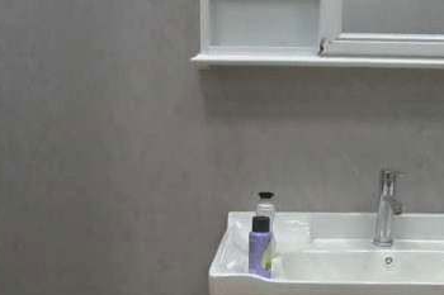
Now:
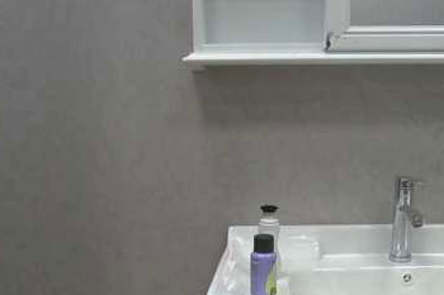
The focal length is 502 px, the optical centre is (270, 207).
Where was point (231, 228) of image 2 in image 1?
[231, 213]
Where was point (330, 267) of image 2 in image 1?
[319, 250]
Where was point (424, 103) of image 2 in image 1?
[407, 103]
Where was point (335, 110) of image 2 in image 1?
[327, 108]
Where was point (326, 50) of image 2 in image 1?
[320, 53]
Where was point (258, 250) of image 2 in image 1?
[255, 229]
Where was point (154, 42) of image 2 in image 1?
[163, 42]
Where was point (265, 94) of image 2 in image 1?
[264, 92]
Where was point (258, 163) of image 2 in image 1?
[256, 155]
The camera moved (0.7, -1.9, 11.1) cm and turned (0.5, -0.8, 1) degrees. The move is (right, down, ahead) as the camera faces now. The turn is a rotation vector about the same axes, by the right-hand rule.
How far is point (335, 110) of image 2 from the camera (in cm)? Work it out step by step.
In image 1: (327, 108)
Lens distortion: small
With the camera's turn undone = (327, 108) rotated by (-0.5, 0.8, -1) degrees = (332, 111)
Parallax in x = 332 - 335 = -3 px, too small to triangulate
Depth ~ 107.6 cm
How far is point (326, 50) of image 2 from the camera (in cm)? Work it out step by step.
In image 1: (320, 53)
Lens distortion: small
With the camera's turn undone = (320, 53) rotated by (-0.5, 0.8, -1) degrees = (324, 57)
Parallax in y = 57 - 50 = 7 px, too small to triangulate
Depth ~ 96.8 cm
